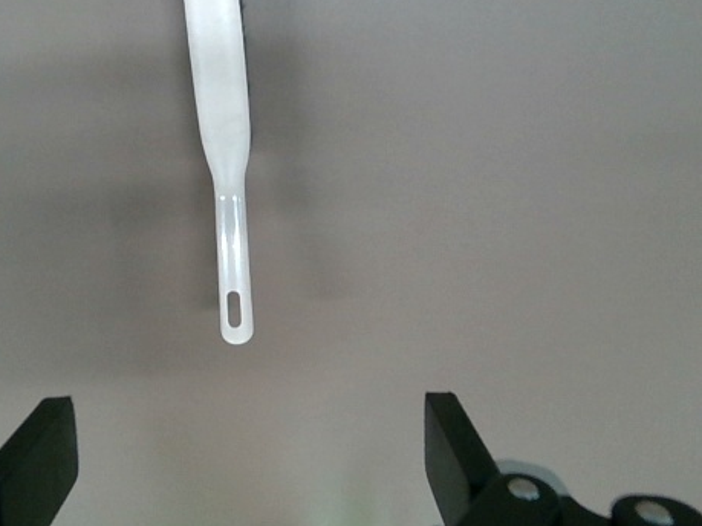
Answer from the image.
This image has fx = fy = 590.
Along the line the hand is pointing, how far ahead of the fingertips does the brush handle seen at (230, 202) lie? -> roughly 0.288m
How much do the fingers need to go left or right to get in line with the brush handle seen at (230, 202)? -> left: 0.031m
In the gripper frame, how far must I translate up or down so I'm aligned with the brush handle seen at (230, 202)? -> up: 0.016m
